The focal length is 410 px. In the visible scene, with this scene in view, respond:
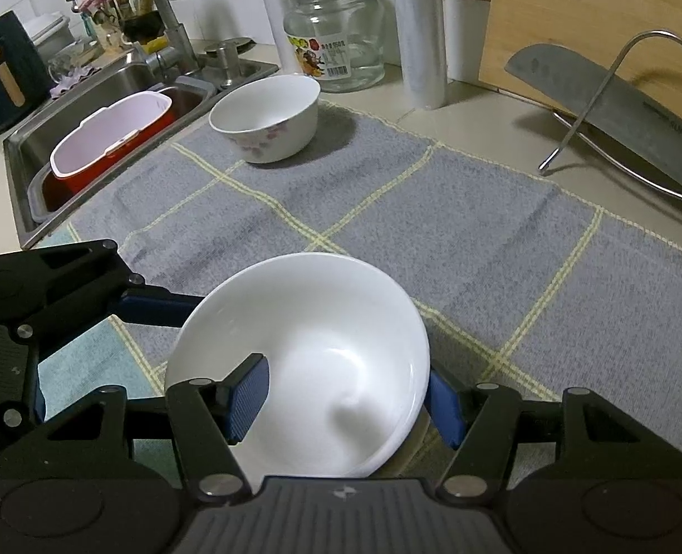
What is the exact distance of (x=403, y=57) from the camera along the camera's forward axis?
0.37 meters

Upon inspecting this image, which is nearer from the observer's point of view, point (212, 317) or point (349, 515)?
point (349, 515)

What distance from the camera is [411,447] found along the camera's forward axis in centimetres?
20.0

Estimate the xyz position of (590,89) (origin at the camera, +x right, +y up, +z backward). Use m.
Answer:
(0.183, 0.136, -0.240)

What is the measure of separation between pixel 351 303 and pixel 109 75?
1.00m

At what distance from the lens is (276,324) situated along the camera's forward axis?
18.4cm

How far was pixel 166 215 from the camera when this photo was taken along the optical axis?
355 millimetres

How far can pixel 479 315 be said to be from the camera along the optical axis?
241 millimetres

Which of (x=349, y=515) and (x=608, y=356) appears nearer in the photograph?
(x=349, y=515)

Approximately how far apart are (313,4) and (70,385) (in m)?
0.42

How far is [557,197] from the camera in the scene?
288 millimetres

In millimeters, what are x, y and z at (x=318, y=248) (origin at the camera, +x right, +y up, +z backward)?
(-16, 20, -298)

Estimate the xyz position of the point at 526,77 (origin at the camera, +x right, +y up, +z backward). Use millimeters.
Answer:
(148, 158, -278)

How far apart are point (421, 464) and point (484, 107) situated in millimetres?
350

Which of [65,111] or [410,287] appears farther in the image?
[65,111]

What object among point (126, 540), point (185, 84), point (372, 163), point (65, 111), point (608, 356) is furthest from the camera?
point (65, 111)

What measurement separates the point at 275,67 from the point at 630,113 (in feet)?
1.51

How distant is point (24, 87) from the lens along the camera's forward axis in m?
0.73

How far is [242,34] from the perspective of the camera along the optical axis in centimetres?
65.2

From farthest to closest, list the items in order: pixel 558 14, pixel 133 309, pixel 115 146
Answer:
pixel 115 146, pixel 558 14, pixel 133 309

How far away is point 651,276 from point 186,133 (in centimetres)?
49.5

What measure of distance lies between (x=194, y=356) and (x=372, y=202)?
0.649ft

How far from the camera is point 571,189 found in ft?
0.96
